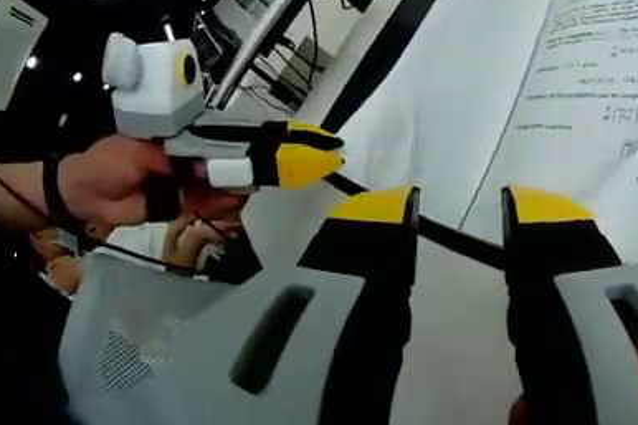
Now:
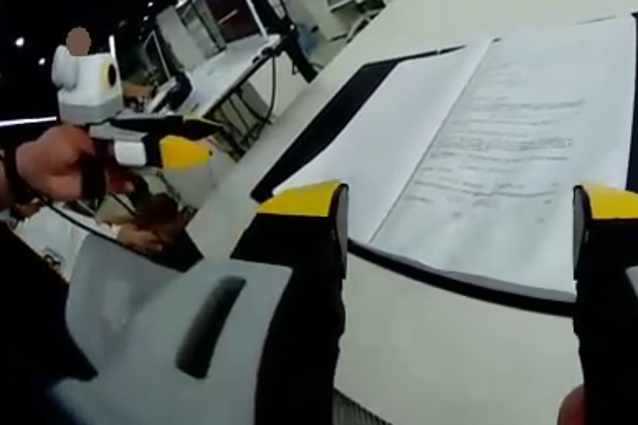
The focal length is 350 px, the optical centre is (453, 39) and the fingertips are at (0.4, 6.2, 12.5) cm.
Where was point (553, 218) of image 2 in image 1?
out of view
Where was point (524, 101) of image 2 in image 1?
out of view
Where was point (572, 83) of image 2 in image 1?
out of view
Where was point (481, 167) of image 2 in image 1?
out of view
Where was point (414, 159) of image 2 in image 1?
[520, 61]
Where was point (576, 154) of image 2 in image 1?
out of view
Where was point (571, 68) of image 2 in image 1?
out of view
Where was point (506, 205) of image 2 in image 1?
out of view
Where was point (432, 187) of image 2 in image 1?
[568, 100]
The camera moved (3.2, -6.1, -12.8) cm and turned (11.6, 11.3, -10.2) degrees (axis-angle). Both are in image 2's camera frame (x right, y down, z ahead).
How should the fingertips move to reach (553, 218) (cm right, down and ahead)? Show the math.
In image 1: out of view, so can't triangulate
Depth ≈ 19.8 cm
Right of the camera ≈ 6.4 cm
Down from the camera ≈ 11.5 cm
From the fingertips = (right, down, depth) - fingertips = (6.4, 11.5, 19.8) - (0.4, 6.2, 12.5) = (6.0, 5.3, 7.3) cm
Between the fingers? no
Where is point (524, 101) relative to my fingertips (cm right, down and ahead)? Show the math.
In image 1: out of view, so can't triangulate
Depth ≈ 32.1 cm
Right of the camera ≈ 6.7 cm
Down from the camera ≈ 5.8 cm
From the fingertips = (right, down, depth) - fingertips = (6.7, 5.8, 32.1) - (0.4, 6.2, 12.5) = (6.3, -0.4, 19.6) cm
Between the fingers? no
